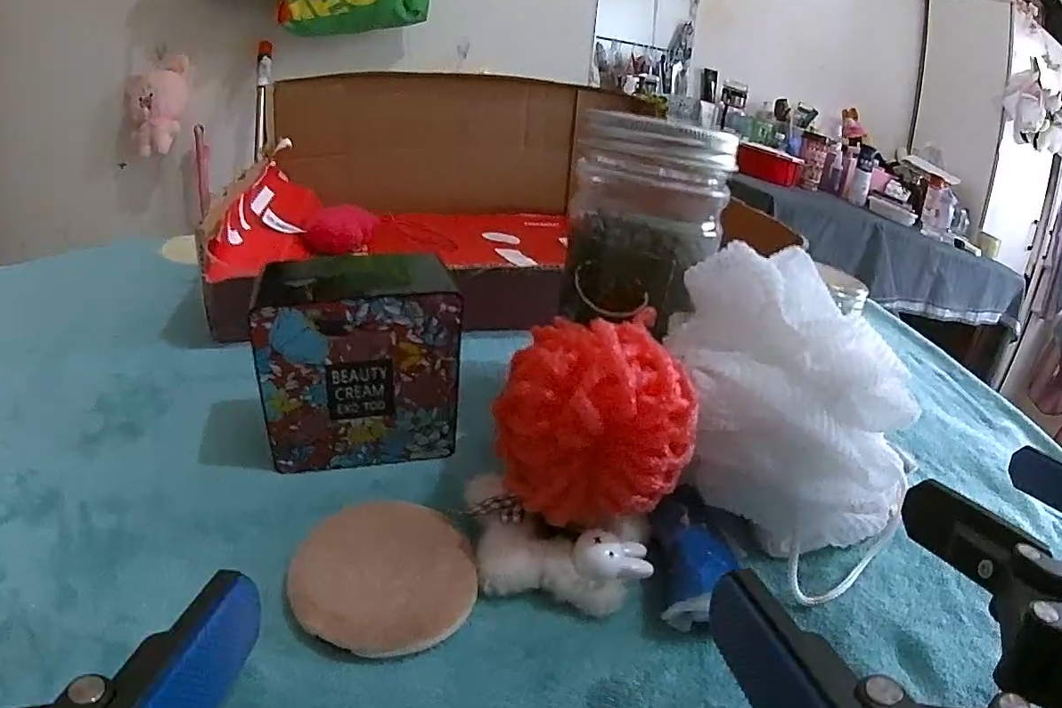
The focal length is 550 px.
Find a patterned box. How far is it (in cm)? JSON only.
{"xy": [355, 344], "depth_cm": 16.8}
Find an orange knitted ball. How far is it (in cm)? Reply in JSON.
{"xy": [593, 412], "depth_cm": 12.8}
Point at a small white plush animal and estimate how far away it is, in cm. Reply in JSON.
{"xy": [588, 573], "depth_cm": 14.4}
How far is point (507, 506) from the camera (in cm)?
16.2
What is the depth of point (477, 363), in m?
0.27
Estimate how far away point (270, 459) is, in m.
0.19
